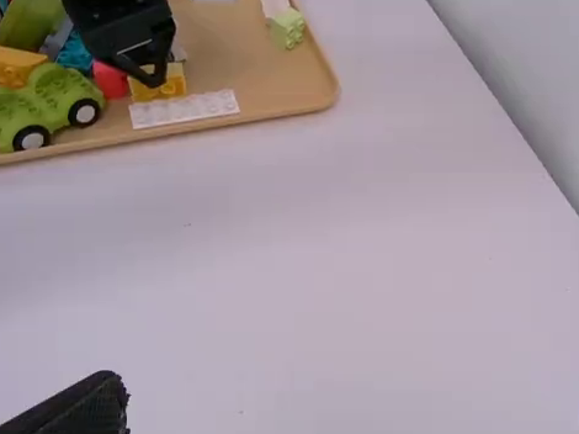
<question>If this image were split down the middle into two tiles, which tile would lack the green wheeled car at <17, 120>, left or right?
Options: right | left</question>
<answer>right</answer>
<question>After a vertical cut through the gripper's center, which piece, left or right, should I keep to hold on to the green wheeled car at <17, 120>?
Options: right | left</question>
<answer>left</answer>
